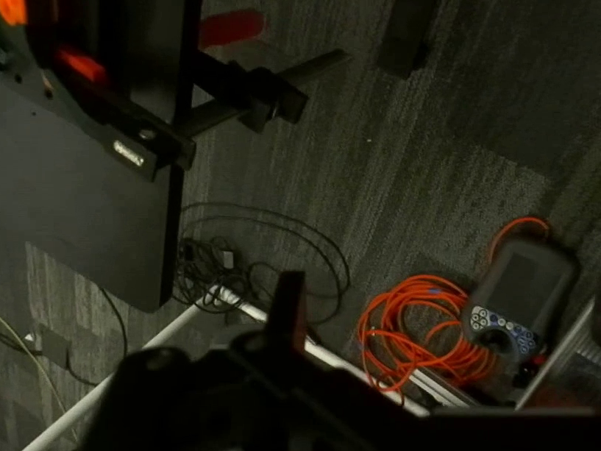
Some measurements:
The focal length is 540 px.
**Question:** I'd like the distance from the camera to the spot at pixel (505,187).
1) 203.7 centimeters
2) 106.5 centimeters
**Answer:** 2) 106.5 centimeters

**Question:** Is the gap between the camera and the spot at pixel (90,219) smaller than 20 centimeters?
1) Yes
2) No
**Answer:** 2) No

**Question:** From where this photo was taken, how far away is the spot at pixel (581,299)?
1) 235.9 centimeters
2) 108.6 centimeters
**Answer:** 2) 108.6 centimeters

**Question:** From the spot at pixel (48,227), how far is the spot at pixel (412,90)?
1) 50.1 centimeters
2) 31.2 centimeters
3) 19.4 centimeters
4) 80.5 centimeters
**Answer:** 4) 80.5 centimeters

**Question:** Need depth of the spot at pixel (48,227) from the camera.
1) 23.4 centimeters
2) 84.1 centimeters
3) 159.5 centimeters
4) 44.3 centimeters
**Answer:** 4) 44.3 centimeters

